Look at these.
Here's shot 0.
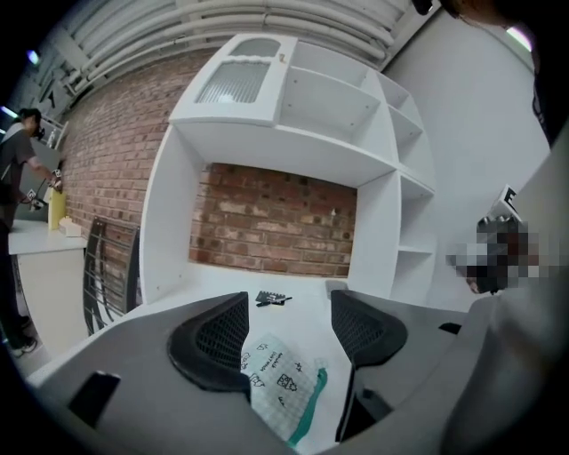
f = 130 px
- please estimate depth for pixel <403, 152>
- About 55 cm
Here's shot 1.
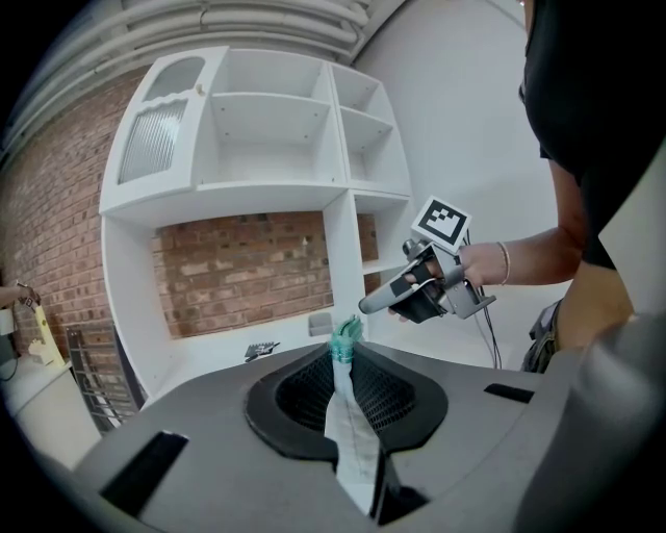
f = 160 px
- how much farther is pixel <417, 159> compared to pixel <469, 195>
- About 17 cm
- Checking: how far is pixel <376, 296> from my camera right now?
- About 21 cm
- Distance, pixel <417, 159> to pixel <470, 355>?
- About 88 cm
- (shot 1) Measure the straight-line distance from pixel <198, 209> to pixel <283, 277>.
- About 41 cm
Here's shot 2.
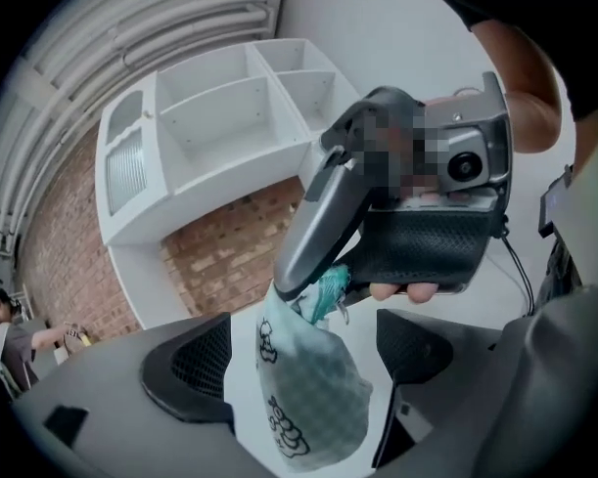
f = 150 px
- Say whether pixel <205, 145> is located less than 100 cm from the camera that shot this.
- Yep
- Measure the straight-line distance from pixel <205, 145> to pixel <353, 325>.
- About 88 cm
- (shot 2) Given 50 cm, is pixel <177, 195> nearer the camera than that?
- Yep
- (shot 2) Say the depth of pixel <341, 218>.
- About 9 cm
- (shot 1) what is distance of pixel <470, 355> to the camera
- About 33 cm
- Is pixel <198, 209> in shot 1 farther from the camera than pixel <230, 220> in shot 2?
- Nope
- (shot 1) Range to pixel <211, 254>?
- About 52 cm
